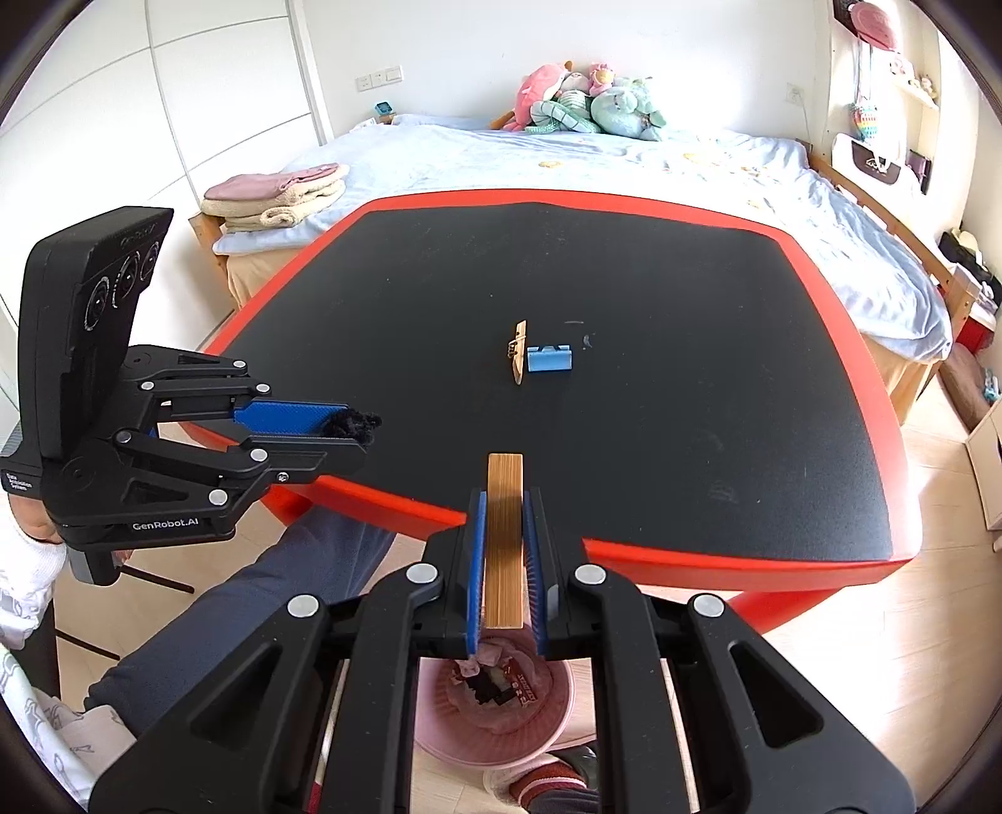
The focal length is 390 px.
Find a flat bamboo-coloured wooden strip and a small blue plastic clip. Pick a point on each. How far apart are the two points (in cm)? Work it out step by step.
Flat bamboo-coloured wooden strip: pixel (504, 538), depth: about 11.3 cm
Small blue plastic clip: pixel (550, 360), depth: about 27.6 cm
Difference across the image: about 8.1 cm
Depth difference = 27.6 - 11.3 = 16.3 cm
Total distance = sqrt(difference across the image^2 + depth difference^2) = sqrt(8.1^2 + 16.3^2) = 18.2 cm
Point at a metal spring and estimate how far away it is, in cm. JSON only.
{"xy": [513, 350], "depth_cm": 28.1}
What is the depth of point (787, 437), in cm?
21.5
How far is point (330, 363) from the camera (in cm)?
31.4
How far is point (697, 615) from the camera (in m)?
0.06
